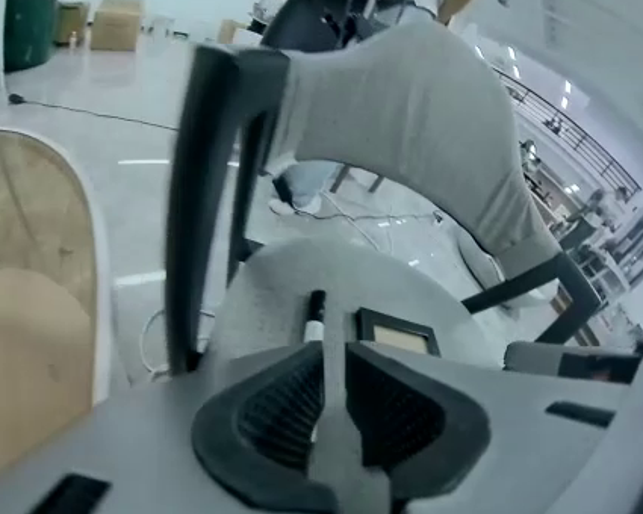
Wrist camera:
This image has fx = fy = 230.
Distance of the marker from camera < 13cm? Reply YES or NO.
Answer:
NO.
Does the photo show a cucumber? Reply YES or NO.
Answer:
NO.
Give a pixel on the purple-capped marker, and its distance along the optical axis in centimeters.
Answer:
I don't see any purple-capped marker in this image.
